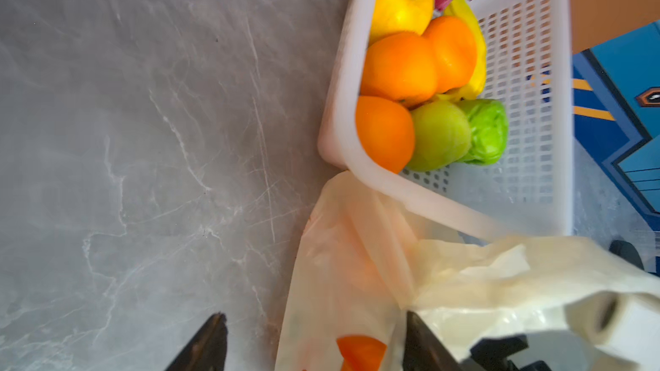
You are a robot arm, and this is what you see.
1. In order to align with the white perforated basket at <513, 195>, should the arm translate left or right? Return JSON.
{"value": "right"}
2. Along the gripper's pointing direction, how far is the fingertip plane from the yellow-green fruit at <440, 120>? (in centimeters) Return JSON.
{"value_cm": 18.5}
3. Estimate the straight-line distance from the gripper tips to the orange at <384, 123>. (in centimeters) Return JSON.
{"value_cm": 15.5}
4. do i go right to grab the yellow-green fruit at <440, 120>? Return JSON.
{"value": true}
